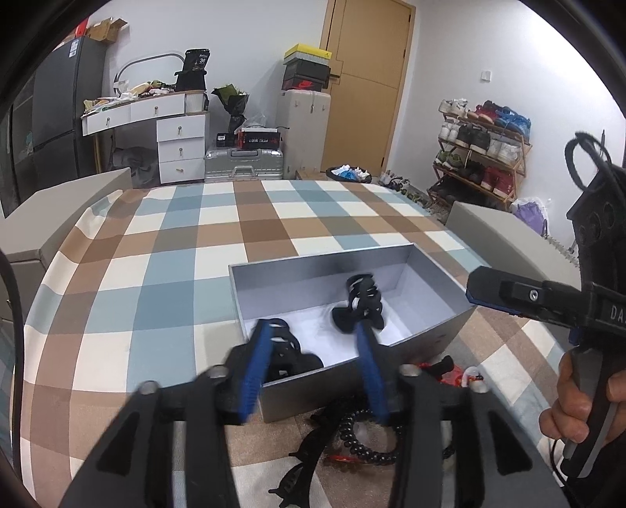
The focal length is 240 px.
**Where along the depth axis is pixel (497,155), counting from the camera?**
96 centimeters

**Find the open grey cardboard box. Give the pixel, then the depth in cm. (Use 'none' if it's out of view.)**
(313,269), 20 centimeters

